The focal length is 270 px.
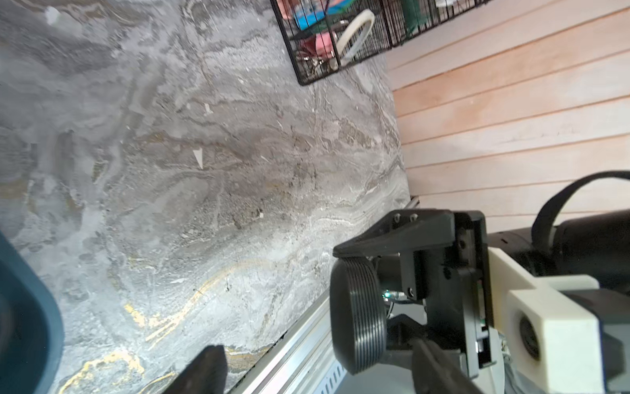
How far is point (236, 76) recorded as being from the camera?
30.7 cm

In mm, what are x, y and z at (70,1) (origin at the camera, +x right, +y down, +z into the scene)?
(-179, -134, 200)

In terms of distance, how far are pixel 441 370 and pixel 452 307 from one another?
0.403ft

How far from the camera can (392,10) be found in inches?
18.52

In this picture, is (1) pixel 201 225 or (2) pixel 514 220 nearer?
(1) pixel 201 225

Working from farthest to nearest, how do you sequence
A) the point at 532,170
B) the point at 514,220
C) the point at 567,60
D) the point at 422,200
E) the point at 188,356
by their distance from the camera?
the point at 422,200 > the point at 514,220 > the point at 532,170 > the point at 567,60 > the point at 188,356

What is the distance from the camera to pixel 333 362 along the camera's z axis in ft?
1.315

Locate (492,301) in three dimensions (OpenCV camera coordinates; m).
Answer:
(0.120, 0.066, 0.177)

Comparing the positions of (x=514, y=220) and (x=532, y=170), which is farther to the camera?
(x=514, y=220)

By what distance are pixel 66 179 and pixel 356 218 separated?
0.391 metres

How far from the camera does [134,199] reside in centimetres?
22.3

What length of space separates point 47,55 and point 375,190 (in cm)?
48.5

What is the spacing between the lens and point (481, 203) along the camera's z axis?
0.658 meters

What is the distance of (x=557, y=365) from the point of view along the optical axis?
105 mm

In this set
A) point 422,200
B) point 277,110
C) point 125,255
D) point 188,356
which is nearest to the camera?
point 125,255

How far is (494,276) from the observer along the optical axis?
0.172 metres

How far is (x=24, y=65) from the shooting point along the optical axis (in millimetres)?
180

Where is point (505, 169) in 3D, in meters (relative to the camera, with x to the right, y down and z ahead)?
(0.440, -0.058, 0.609)

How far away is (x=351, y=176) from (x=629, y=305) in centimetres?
39.3

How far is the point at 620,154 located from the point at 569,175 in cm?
7.9

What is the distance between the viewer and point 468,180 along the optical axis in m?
0.657

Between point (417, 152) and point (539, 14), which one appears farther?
point (417, 152)

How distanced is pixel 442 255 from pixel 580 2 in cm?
59.8
